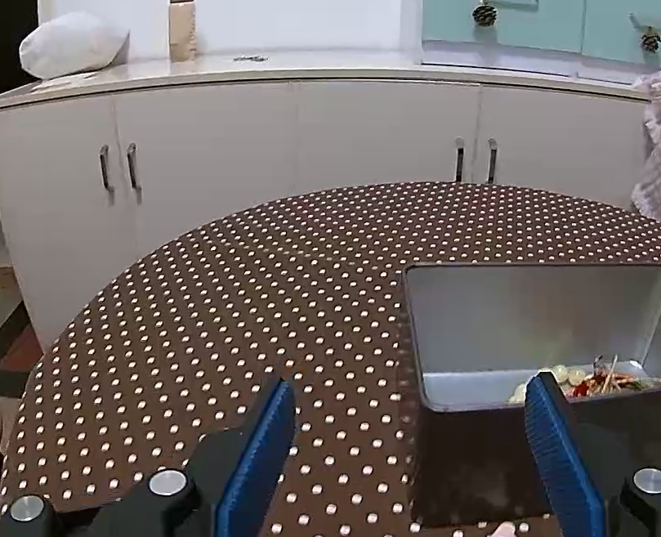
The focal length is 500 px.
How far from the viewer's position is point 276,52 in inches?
48.94

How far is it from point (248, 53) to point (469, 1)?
0.623 m

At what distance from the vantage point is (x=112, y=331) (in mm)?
295

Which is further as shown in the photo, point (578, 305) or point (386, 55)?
point (386, 55)

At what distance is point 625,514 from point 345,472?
0.153 metres

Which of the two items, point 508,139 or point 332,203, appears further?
point 508,139

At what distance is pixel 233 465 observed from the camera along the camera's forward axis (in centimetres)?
8.5

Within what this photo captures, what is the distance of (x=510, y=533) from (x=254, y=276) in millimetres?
243

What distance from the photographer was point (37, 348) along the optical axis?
4.578ft

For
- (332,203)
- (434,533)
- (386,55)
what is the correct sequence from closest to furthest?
(434,533), (332,203), (386,55)

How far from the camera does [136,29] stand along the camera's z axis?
129.1 centimetres

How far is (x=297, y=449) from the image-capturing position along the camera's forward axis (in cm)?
21.6

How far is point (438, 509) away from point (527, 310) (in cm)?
10.9

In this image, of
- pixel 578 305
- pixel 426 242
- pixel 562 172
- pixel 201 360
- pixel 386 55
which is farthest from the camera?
pixel 386 55

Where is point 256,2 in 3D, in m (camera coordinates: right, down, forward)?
(-0.227, -0.721, 1.246)

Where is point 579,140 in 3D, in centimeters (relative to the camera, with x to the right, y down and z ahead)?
(52.0, -27.4, 95.0)

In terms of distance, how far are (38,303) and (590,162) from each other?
1405mm

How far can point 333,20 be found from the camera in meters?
1.262

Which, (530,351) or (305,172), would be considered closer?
(530,351)

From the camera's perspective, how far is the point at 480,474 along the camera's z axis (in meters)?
0.158

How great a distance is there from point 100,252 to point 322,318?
0.974 meters

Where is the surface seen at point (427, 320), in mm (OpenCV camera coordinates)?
(46, 25, 237)

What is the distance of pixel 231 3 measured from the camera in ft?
4.100
